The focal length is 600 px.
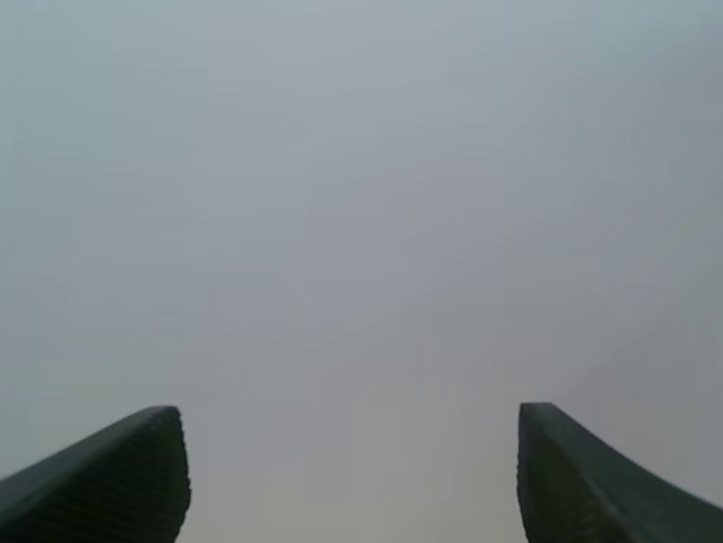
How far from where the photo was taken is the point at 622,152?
37.1 centimetres

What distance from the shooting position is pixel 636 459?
420mm

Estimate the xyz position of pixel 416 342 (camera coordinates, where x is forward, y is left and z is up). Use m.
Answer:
(0.414, -0.039, -0.050)

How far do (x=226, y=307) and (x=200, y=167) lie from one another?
95 millimetres

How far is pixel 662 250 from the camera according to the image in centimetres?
38.3

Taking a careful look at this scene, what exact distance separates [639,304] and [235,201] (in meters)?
0.280

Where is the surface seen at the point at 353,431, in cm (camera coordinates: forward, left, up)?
(43.6, 0.5, -11.7)

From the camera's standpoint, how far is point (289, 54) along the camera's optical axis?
14.69 inches

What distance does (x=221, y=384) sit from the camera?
43.6 centimetres

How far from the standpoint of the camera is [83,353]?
43.9cm

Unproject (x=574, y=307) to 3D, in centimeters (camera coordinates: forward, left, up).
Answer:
(39.8, -14.6, -2.5)

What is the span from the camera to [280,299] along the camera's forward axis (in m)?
0.415

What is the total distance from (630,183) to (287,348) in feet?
0.842

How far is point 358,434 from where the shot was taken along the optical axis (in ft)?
1.431

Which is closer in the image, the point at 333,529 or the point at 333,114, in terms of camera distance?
the point at 333,114

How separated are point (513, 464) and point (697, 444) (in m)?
0.135

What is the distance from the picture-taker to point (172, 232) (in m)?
0.409

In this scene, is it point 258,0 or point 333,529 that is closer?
point 258,0

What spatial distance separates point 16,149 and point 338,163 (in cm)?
20.8
